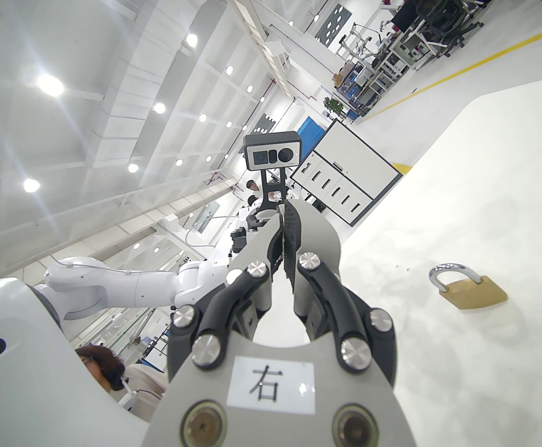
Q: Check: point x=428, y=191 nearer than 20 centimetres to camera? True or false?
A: false
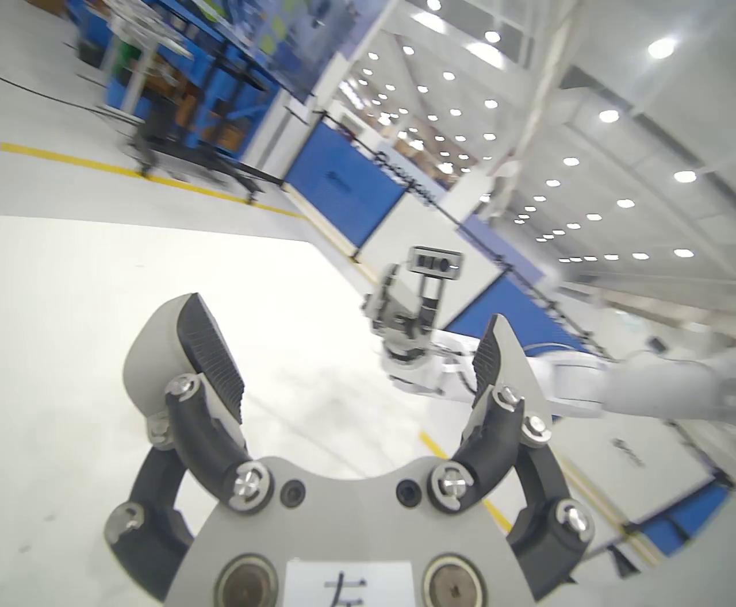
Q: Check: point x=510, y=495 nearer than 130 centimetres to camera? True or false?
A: false
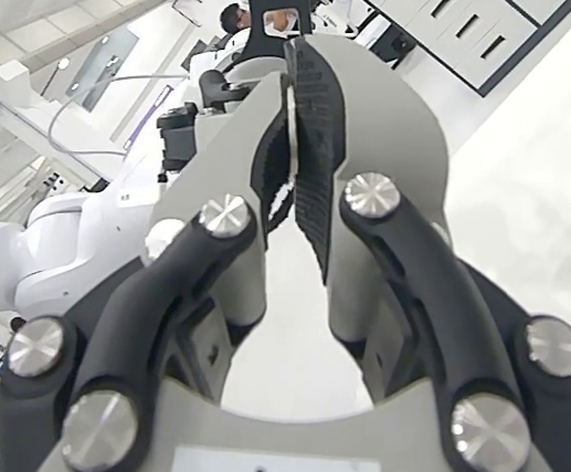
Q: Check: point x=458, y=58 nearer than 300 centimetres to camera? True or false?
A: true
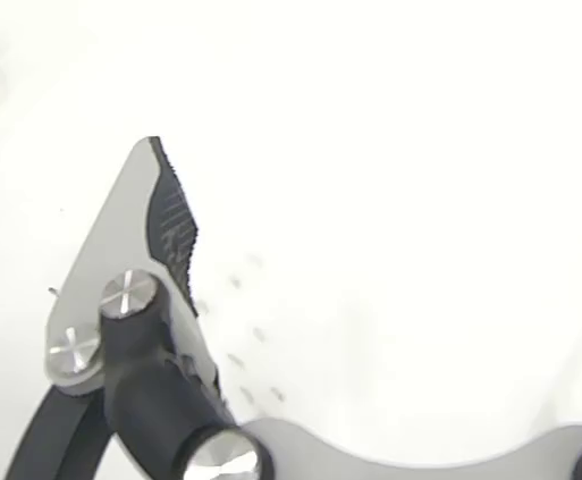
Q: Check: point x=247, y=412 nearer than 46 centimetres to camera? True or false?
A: true
